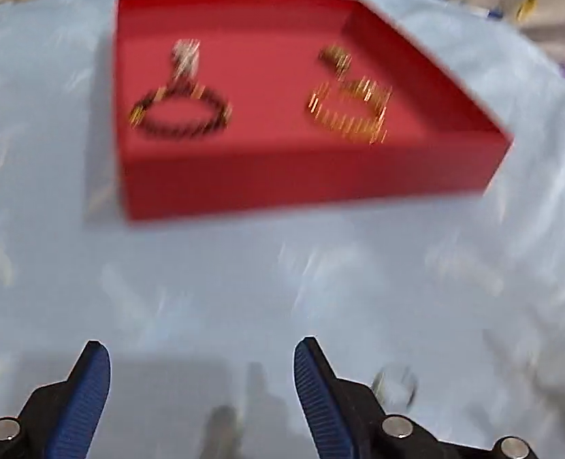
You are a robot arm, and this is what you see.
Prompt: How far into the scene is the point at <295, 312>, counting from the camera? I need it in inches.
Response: Around 7.4 in.

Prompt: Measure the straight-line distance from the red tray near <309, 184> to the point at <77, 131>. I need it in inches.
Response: Around 6.2 in.

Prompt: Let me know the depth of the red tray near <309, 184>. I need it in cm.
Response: Around 21.6 cm.

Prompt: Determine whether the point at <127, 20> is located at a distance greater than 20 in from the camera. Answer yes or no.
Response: No.

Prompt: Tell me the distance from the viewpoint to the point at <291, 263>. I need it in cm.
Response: Around 20.7 cm.

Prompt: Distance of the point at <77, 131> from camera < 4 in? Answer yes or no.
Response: No.

